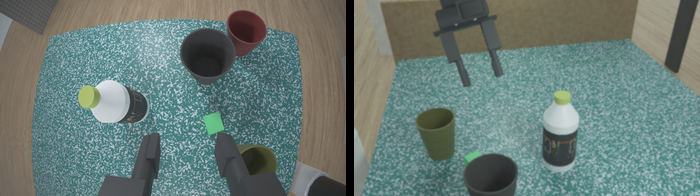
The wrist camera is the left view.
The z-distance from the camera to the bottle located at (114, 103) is 21.4 cm.
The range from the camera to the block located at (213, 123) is 28.2 cm.
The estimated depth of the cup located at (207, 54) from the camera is 31.7 cm.
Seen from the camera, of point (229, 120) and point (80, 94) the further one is point (229, 120).
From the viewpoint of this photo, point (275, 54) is 30.2 cm away.
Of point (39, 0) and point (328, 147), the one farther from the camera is point (39, 0).
